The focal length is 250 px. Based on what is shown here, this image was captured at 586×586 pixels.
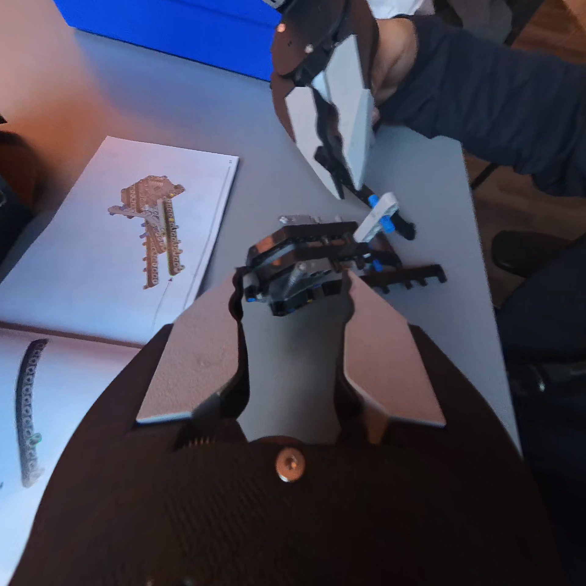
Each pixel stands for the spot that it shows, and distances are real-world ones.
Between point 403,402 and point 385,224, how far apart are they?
0.116 metres

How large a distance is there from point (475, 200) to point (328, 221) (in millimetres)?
1601

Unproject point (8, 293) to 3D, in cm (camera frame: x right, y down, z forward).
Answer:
(-19.2, 0.0, 16.6)

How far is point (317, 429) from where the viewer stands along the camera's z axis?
15.9 centimetres

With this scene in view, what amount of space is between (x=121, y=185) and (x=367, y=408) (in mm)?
260

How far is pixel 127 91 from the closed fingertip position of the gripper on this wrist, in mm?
298

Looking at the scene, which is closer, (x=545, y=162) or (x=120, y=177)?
(x=120, y=177)

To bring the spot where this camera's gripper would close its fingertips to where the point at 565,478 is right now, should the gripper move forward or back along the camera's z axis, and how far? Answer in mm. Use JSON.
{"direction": "forward", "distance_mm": 33}

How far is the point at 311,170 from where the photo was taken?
9.96 inches

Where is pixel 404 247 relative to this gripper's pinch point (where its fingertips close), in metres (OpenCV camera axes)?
(0.103, -0.027, 0.074)

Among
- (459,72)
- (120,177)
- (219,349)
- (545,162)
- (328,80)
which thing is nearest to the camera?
(219,349)

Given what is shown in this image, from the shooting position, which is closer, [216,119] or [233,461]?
[233,461]

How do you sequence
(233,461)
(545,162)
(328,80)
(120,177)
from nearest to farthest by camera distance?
1. (233,461)
2. (328,80)
3. (120,177)
4. (545,162)

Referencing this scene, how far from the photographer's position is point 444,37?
239 millimetres

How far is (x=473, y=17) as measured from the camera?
608 millimetres

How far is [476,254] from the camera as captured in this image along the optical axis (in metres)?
0.232

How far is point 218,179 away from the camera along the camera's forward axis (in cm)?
23.1

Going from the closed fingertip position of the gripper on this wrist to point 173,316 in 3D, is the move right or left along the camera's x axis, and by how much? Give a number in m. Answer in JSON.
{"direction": "left", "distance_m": 0.084}

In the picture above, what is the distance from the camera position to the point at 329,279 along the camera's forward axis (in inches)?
6.05

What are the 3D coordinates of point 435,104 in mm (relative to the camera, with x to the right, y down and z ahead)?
(158, -208, 272)

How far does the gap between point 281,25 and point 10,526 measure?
0.368 m

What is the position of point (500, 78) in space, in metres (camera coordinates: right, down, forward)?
(0.215, -0.223, 0.255)

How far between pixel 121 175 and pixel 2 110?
146 millimetres

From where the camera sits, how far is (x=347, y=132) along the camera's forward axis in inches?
7.03

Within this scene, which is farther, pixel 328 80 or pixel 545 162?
pixel 545 162

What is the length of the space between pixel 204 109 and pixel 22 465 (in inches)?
12.91

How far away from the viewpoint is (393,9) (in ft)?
1.335
